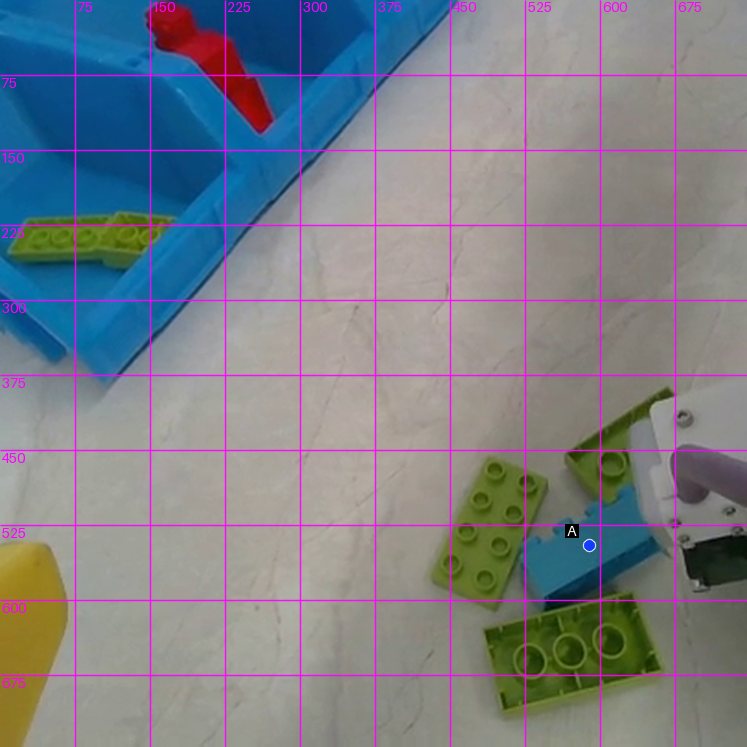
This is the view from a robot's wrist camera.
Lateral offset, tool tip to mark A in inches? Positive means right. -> 2.7
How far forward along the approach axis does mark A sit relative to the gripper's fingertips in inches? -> 6.0
